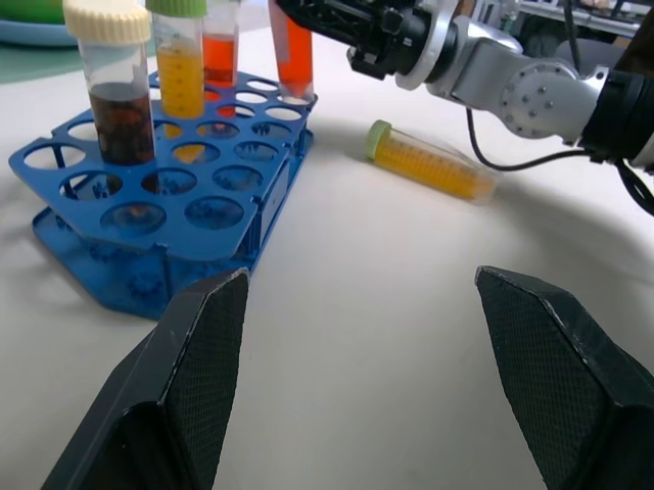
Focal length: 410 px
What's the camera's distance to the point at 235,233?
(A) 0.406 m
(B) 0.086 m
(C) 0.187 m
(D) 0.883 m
(C)
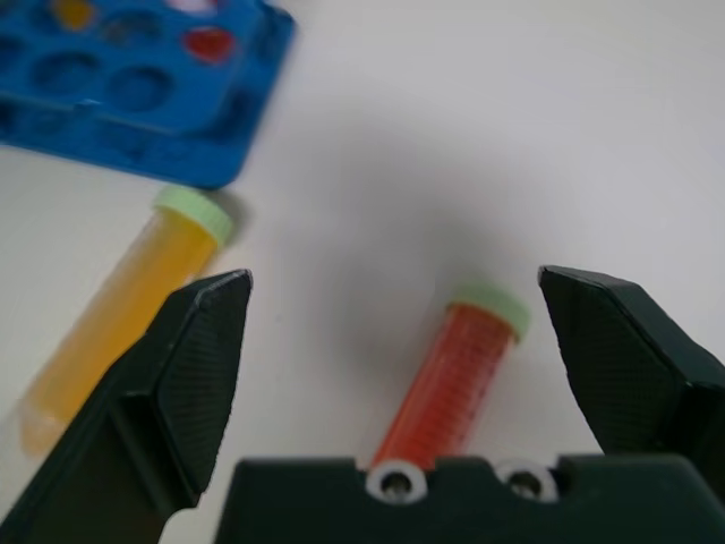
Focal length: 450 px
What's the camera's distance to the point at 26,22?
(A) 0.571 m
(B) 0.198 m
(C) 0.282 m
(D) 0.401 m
(B)
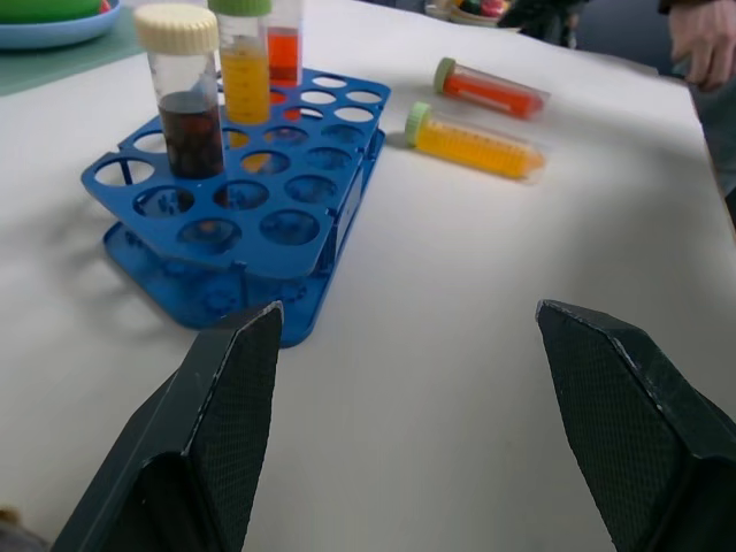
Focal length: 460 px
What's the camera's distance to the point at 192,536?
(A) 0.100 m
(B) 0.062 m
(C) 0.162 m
(B)
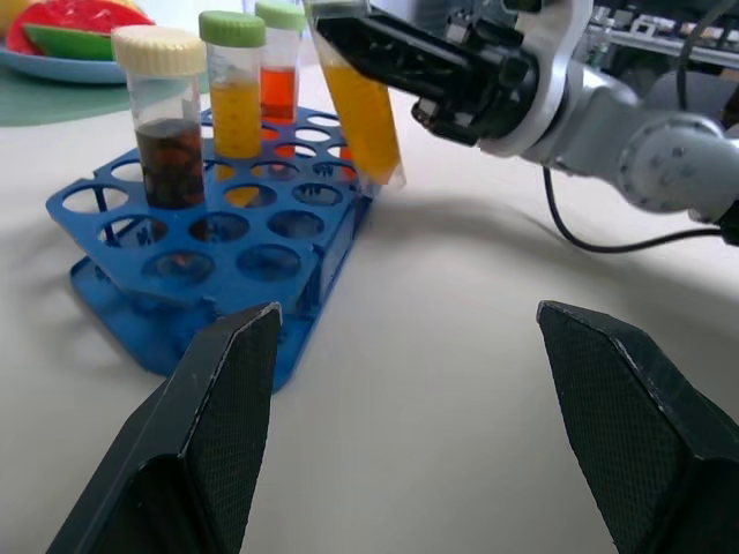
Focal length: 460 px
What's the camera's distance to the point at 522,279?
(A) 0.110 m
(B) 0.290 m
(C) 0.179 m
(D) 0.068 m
(B)
